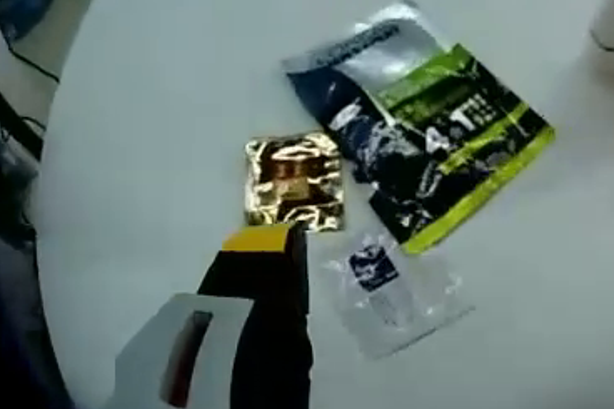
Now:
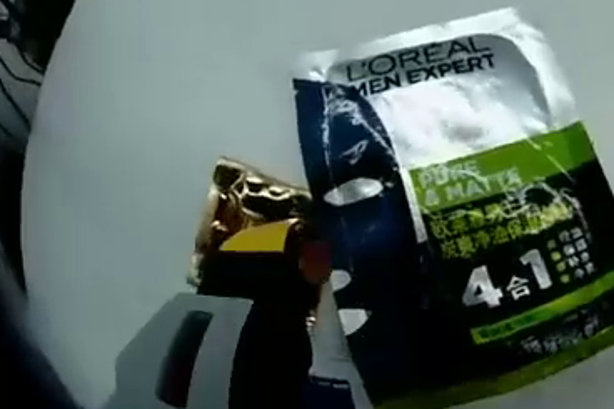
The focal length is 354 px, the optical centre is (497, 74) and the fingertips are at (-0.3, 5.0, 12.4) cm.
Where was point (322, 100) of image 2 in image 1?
[309, 79]
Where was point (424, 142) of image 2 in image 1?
[376, 78]
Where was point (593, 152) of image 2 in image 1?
[471, 55]
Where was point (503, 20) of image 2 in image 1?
[397, 9]
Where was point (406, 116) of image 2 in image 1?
[360, 69]
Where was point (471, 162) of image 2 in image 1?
[406, 79]
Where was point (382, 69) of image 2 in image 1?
[337, 52]
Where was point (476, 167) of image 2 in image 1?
[409, 80]
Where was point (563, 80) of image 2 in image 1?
[439, 30]
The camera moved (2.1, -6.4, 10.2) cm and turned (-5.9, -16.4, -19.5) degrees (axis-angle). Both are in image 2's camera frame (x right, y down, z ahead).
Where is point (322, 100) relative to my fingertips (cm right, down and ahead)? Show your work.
Match in image 1: (309, 79)
Lens distortion: too large to triangulate
Depth by eye ~ 13.8 cm
Right of the camera ~ -7.5 cm
Down from the camera ~ 1.1 cm
Offset = (right, down, depth) - fingertips = (-7.5, 1.1, 13.8) - (-0.3, 5.0, 12.4) = (-7.2, -3.9, 1.4) cm
Between the fingers? no
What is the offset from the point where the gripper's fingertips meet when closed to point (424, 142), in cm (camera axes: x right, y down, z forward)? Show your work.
Match in image 1: (376, 78)
Lens distortion: small
Corrected for the turn = (376, 78) rotated by (5.9, 16.4, 19.5) degrees = (491, 20)
Shift in y = 20 - 142 = -122 px
Pixels from centre = 20 - 74 = -54 px
Depth = (focal length * move down - pixels from centre * move ahead) / shift = (354 * (-6.4) - (-54) * 10.2) / (-122) = (-2265.6 - (-550.8)) / (-122) = -1714.8 / (-122) = 14.1 cm
Right of the camera = (x - centre x) * depth / focal length = (424 - 497) * 14.1 / 354 = -2.9 cm
Down from the camera = (y - centre y) * depth / focal length = (142 - 74) * 14.1 / 354 = 2.7 cm
Offset = (right, down, depth) - fingertips = (-2.9, 2.7, 14.1) - (-0.3, 5.0, 12.4) = (-2.6, -2.3, 1.7) cm
Between the fingers? no
